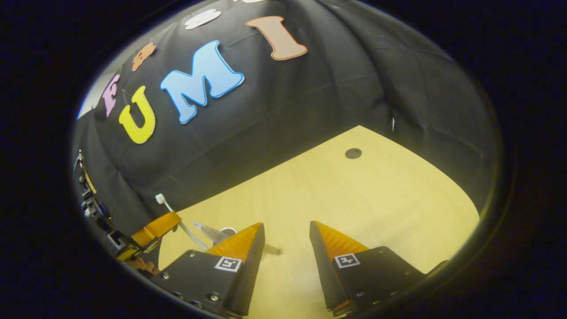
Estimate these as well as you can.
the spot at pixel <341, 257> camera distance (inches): 3
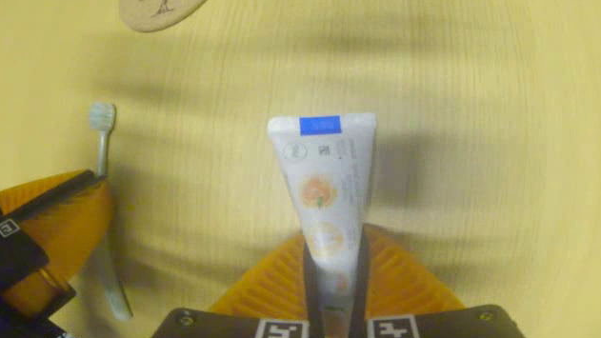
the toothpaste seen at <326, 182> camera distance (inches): 4
